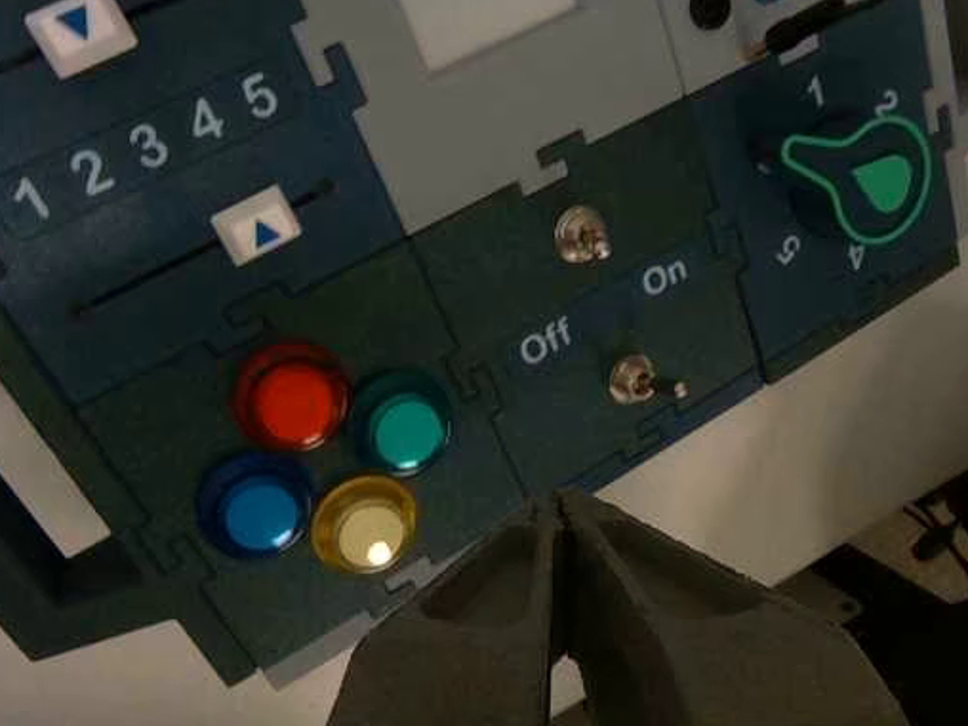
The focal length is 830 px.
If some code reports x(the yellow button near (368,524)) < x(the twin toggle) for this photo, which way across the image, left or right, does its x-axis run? right
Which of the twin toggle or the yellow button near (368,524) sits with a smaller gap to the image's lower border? the yellow button
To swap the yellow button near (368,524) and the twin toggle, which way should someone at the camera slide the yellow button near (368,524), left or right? right
